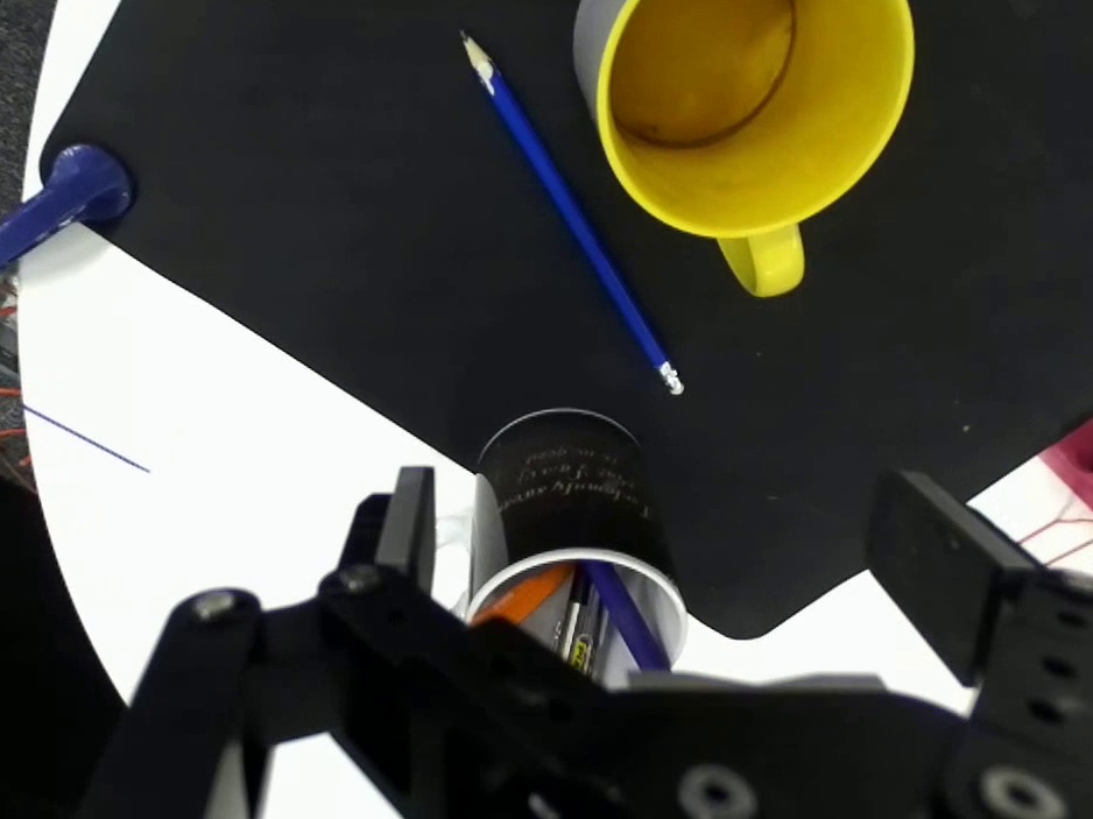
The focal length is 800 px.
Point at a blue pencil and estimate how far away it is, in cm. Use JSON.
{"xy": [501, 98], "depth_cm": 29.9}
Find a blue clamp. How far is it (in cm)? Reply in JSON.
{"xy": [87, 188], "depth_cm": 31.5}
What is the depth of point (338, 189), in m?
0.326
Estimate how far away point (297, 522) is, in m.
0.423
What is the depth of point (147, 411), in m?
0.386
